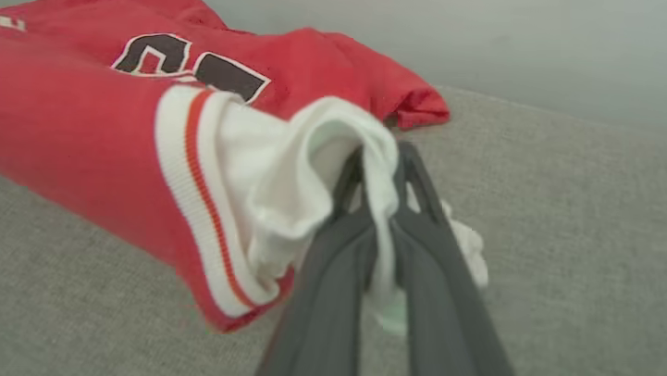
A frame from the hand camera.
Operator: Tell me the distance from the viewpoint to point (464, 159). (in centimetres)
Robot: 21.7 cm
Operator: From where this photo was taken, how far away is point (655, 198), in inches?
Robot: 7.7 in
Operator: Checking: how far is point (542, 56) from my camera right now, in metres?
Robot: 0.375 m
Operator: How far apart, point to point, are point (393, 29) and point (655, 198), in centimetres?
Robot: 28.3 cm
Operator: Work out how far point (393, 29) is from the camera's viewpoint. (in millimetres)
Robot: 412 mm
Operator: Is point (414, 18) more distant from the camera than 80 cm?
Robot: no
